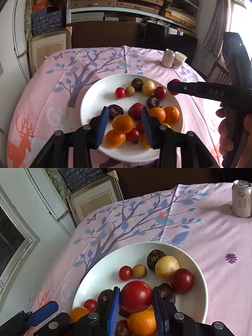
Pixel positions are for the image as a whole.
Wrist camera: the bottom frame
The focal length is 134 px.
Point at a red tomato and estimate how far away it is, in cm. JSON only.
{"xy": [136, 296], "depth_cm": 10.6}
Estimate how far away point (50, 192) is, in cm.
109.7
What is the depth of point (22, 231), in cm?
94.2
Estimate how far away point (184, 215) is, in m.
0.36
